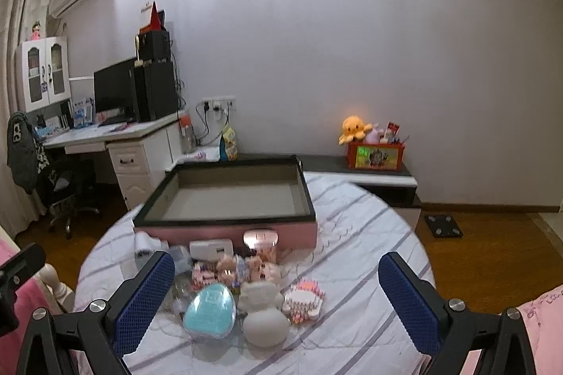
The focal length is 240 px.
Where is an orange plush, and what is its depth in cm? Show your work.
Pixel: (353, 127)
Edges: (341, 125), (363, 139)
Apparent span = sqrt((363 - 341)^2 + (139 - 125)^2) = 26 px
True span ≈ 14.5 cm
Depth = focal length * true span / apparent span = 240 * 14.5 / 26 = 133.8 cm
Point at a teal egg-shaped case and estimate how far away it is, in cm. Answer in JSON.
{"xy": [210, 311], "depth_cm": 21.6}
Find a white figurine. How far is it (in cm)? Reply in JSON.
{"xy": [262, 311], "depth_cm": 21.9}
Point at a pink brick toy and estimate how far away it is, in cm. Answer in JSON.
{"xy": [304, 300], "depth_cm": 23.9}
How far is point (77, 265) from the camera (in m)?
1.14
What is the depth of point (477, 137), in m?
1.26
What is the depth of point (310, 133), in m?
1.51
